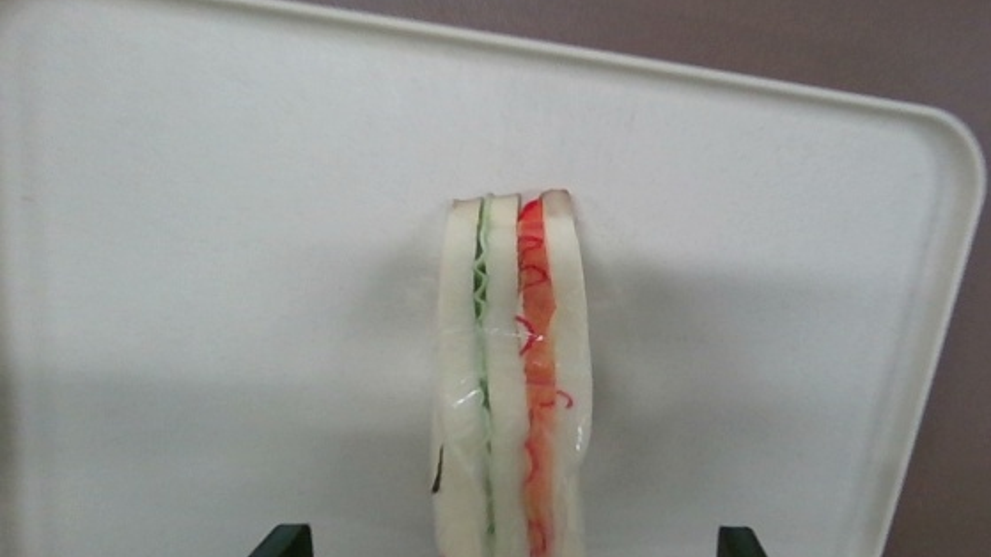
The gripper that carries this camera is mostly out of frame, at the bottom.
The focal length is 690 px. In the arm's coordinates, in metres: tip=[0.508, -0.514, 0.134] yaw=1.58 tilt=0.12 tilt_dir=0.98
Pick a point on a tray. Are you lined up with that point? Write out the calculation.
Tray: at (234, 169)
Spot straight below the gripper: (514, 431)
Offset right in the picture ≈ -0.100 m
Offset up in the picture ≈ 0.084 m
Picture right, in the arm's axes = (cos(yaw), sin(yaw)) = (cos(1.58), sin(1.58)) = (-0.009, 1.000)
Picture up, in the arm's axes = (-sin(yaw), cos(yaw)) = (-1.000, -0.009)
Move = offset right * picture right + offset up * picture up = -0.100 * (-0.009, 1.000) + 0.084 * (-1.000, -0.009) = (-0.083, -0.101) m
Goal = tip + move = (0.508, -0.514) + (-0.083, -0.101) = (0.425, -0.615) m
Distance to move = sqrt((-0.083)^2 + (-0.101)^2) = 0.131 m
Lined up (within 0.02 m)? 0.131 >= 0.02, so no
